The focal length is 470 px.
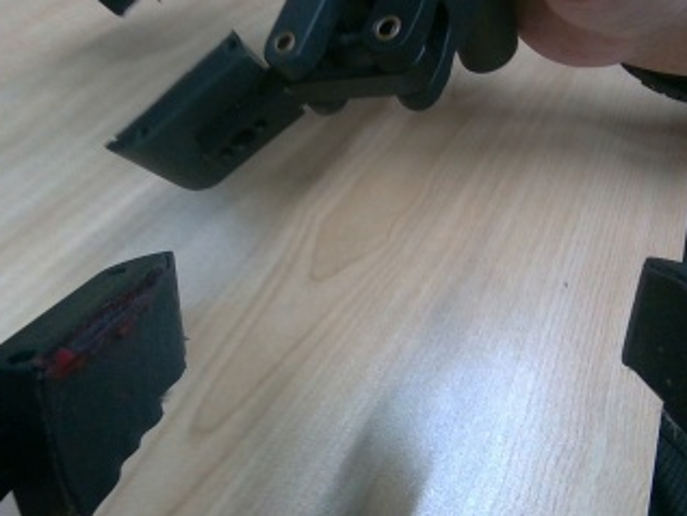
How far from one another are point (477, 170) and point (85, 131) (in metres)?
0.15

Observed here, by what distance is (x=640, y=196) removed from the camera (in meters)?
0.22

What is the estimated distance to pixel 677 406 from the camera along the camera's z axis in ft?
0.25

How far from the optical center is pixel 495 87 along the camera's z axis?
0.24 m

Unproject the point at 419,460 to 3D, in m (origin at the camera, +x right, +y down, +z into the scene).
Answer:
(0.021, 0.057, 0.131)

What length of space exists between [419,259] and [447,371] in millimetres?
42

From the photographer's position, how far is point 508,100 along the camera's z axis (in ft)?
0.78

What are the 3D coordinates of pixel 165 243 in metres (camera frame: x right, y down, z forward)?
(-0.056, -0.004, 0.151)

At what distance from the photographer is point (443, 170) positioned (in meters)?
0.20

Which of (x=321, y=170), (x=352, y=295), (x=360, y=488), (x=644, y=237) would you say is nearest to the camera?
(x=360, y=488)

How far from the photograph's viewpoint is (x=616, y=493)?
139 millimetres

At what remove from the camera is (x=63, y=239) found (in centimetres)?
14.4

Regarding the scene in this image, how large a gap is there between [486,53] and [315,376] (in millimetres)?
131

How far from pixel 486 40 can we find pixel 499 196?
0.207 feet

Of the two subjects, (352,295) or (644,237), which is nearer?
(352,295)

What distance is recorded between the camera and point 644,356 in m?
0.08

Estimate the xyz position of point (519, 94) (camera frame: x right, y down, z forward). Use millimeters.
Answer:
(92, -86, 242)

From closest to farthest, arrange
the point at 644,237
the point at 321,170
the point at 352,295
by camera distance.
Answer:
the point at 352,295
the point at 321,170
the point at 644,237

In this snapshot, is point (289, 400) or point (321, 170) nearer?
point (289, 400)

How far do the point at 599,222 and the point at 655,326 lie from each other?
143 millimetres

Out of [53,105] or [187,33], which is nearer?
[53,105]

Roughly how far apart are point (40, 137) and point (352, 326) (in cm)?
12.4

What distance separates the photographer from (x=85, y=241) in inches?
5.70
